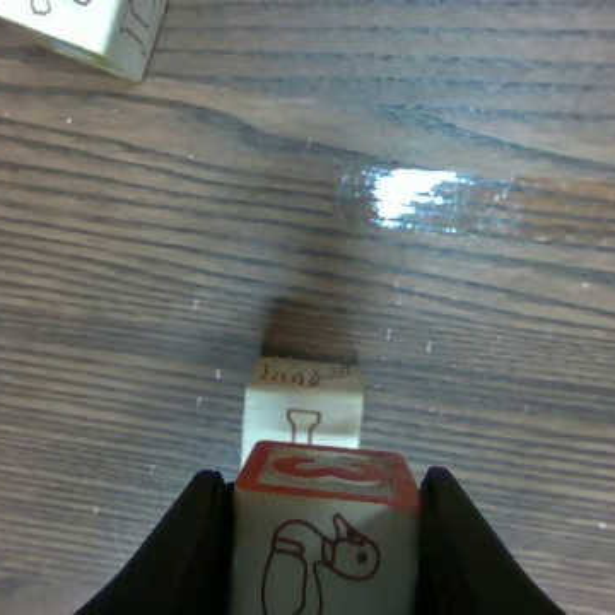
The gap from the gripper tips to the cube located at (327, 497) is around 0.015 m.
